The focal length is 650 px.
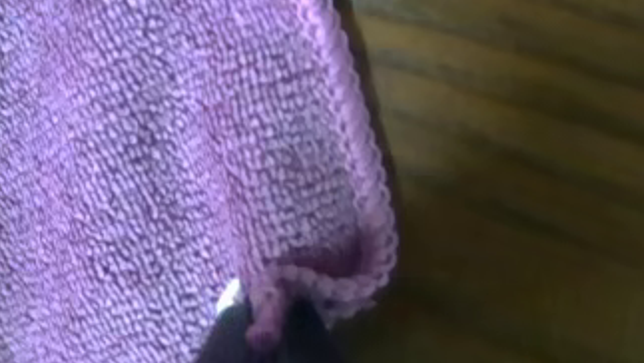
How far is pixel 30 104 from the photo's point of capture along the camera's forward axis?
9.7 centimetres

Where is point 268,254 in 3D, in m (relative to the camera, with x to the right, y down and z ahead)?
(-0.008, 0.010, 0.094)

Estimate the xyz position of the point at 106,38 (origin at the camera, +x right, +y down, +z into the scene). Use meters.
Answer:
(-0.032, -0.021, 0.093)

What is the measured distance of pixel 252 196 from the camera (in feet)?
0.306

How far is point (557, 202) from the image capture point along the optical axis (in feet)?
0.294

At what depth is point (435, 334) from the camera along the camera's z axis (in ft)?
0.316

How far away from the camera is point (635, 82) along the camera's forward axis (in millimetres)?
85

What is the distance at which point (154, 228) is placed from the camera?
0.097m

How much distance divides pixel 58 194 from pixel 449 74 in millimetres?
62

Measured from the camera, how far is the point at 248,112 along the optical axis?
92 mm

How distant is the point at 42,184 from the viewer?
9.9cm

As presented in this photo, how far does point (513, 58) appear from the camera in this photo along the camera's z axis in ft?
0.285

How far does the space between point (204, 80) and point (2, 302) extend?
5.0 cm

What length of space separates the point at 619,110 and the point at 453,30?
0.023 m

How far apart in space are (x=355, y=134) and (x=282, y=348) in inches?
1.19

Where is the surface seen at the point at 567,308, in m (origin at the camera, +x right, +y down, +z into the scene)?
(0.033, 0.017, 0.092)
